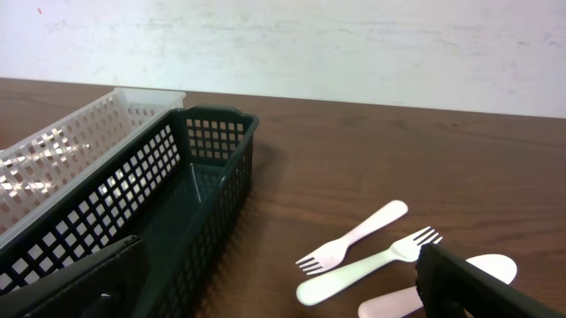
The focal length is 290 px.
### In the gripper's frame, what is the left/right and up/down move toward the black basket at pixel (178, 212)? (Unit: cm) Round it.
left 12 cm / down 13 cm

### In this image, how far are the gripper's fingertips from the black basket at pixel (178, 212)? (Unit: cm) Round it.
27 cm

